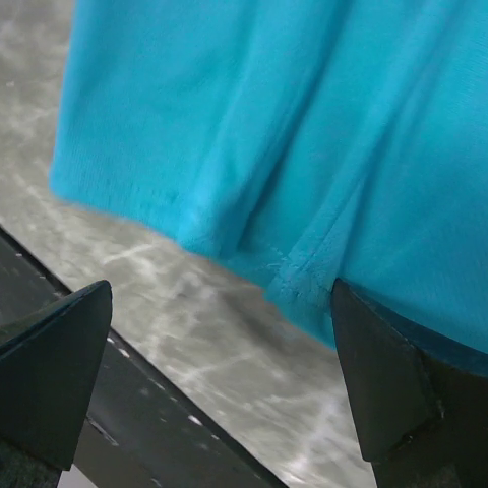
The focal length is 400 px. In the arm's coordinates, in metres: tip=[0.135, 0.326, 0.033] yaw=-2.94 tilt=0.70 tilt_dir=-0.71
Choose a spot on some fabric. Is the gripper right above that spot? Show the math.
Fabric: pixel (362, 141)
Spot straight below the gripper: (239, 275)
Offset right in the picture ≈ 0.043 m
Offset up in the picture ≈ 0.056 m
Picture right, in the arm's axes = (cos(yaw), sin(yaw)) = (cos(-2.94), sin(-2.94)) = (-0.980, -0.200)
Picture up, in the arm's axes = (-sin(yaw), cos(yaw)) = (0.200, -0.980)
Move = offset right × picture right + offset up × picture up = 0.043 × (-0.980, -0.200) + 0.056 × (0.200, -0.980) = (-0.031, -0.063) m
Target = tip + move = (0.135, 0.326) + (-0.031, -0.063) = (0.104, 0.263) m
Length of the move = √((-0.031)² + (-0.063)²) = 0.070 m
Lined up (within 0.02 m)? 0.070 ≥ 0.02, so no
